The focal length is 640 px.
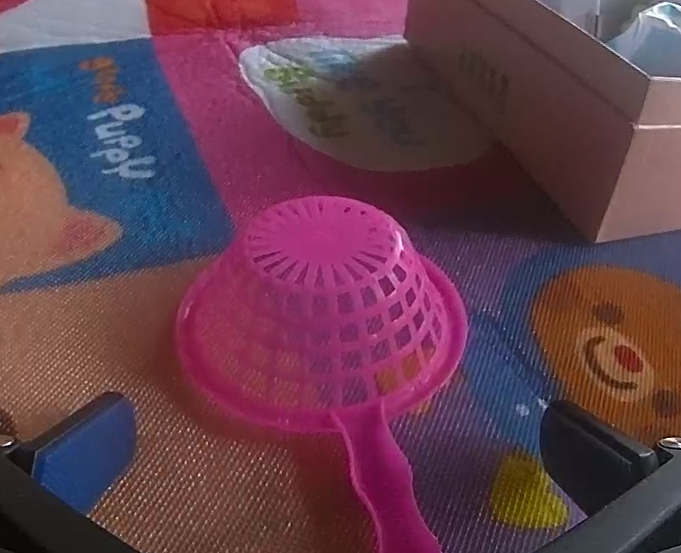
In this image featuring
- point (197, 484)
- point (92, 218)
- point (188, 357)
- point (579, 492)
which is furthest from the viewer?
point (92, 218)

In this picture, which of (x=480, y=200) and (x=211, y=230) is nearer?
(x=211, y=230)

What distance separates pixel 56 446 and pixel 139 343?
2.83 inches

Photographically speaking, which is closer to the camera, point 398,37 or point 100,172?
point 100,172

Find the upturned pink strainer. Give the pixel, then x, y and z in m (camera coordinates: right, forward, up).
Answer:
(324, 318), at (-0.004, 0.154, -0.010)

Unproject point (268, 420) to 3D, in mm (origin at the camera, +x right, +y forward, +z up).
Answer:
(-18, 156, -36)

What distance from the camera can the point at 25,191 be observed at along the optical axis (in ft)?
0.729

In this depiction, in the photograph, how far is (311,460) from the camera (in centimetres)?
15.2

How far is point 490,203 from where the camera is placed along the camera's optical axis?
241mm

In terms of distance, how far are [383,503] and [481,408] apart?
4.2 cm

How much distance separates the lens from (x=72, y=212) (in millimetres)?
215

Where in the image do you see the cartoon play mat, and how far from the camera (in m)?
(8, 216), 0.209 m

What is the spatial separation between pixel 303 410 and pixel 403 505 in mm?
34

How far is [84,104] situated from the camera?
10.91 inches

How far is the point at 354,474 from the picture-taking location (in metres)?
0.147

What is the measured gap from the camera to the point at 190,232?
0.214 metres

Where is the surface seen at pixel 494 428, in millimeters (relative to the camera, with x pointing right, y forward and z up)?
(41, 163, -40)

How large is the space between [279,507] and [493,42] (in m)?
0.220

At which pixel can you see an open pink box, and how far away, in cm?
[631, 113], 19.3 cm

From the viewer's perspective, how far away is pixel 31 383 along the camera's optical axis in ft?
0.517
